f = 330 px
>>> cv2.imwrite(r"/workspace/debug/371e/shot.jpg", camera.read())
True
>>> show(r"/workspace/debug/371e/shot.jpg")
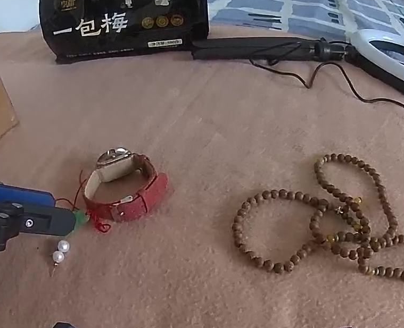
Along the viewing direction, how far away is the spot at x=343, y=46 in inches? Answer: I'd say 16.6 in.
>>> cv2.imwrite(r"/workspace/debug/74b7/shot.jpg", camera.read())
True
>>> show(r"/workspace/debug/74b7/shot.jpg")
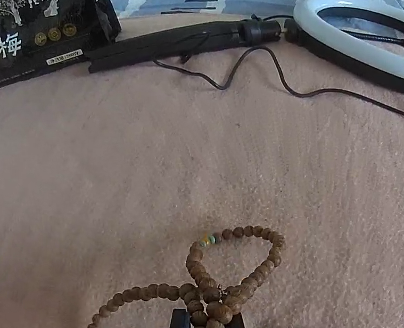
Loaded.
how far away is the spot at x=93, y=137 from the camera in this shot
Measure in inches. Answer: The camera is 10.5 in from the spot at x=93, y=137.
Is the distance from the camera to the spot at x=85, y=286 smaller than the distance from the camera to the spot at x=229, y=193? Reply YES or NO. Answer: YES.
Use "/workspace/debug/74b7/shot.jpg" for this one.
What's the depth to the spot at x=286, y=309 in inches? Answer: It's 6.2 in away.
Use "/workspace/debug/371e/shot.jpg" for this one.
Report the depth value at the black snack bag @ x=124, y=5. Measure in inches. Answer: I'd say 16.1 in.
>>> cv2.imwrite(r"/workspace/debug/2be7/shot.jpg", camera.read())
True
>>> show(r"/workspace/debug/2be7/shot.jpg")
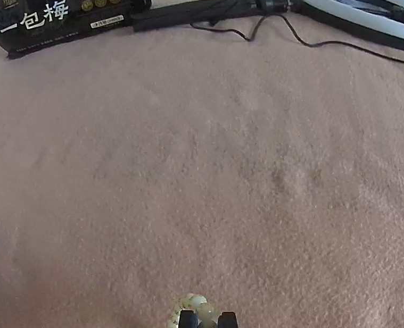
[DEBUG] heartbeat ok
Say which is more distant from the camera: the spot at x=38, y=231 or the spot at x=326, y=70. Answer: The spot at x=326, y=70 is the more distant one.
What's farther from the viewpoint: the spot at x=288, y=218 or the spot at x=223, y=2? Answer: The spot at x=223, y=2 is further away.
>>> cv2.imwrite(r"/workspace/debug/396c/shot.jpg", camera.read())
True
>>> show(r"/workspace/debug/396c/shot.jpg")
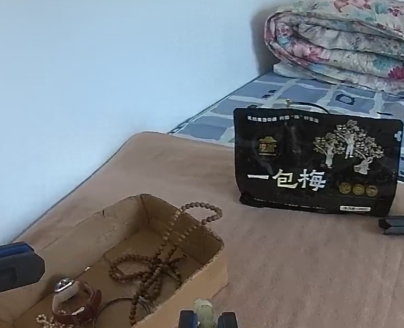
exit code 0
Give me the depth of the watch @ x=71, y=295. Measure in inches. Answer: 13.9 in from the camera.
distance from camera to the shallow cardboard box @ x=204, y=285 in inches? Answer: That's 12.6 in.
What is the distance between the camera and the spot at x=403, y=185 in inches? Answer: The camera is 19.1 in from the spot at x=403, y=185.
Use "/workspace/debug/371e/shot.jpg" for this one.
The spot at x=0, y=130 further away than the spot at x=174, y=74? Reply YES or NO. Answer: NO.
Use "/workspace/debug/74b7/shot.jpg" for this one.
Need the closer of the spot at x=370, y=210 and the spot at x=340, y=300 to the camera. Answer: The spot at x=340, y=300 is nearer the lens.
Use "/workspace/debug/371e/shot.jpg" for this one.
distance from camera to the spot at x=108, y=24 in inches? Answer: That's 16.6 in.
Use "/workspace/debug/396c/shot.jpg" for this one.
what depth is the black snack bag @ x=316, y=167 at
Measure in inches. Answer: Somewhere near 17.3 in.
